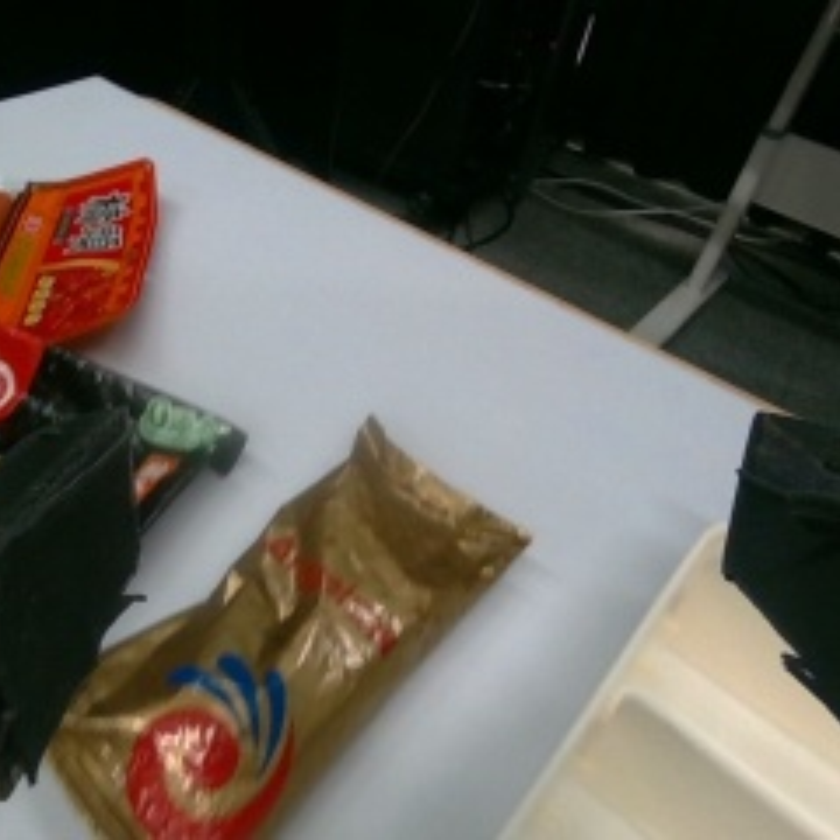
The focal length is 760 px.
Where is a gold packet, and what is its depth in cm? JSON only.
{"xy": [218, 708], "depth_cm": 23.9}
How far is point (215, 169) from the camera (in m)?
0.560
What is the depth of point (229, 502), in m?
0.338
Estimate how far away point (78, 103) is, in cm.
61.5
